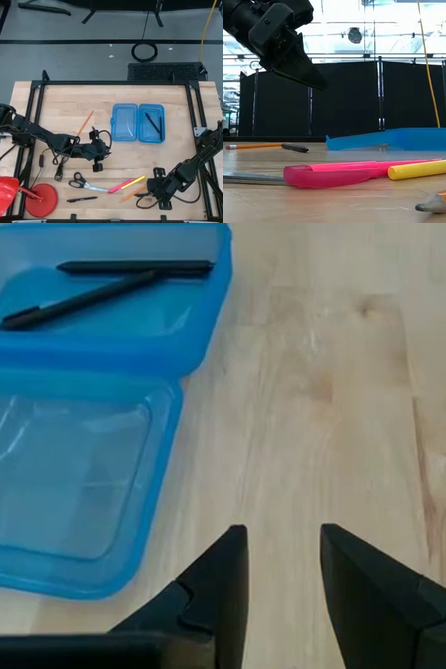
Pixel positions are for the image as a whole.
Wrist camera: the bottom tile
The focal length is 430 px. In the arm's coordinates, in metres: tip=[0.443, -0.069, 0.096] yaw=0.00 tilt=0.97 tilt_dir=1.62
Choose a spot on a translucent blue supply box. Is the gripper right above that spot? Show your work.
Translucent blue supply box: pixel (13, 473)
Spot straight below the gripper: (279, 633)
Offset right in the picture ~ -0.152 m
Offset up in the picture ~ 0.093 m
Picture right, in the arm's axes = (cos(yaw), sin(yaw)) = (cos(0.00), sin(0.00)) = (1.000, 0.000)
Picture up, in the arm's axes = (-sin(yaw), cos(yaw)) = (0.000, 1.000)
Move = offset right * picture right + offset up * picture up = -0.152 * (1.000, 0.000) + 0.093 * (0.000, 1.000) = (-0.152, 0.093) m
Goal = tip + move = (0.443, -0.069) + (-0.152, 0.093) = (0.291, 0.024) m
Length of the move = sqrt((-0.152)**2 + 0.093**2) = 0.178 m
Lined up (within 0.02 m)? 0.178 >= 0.02, so no
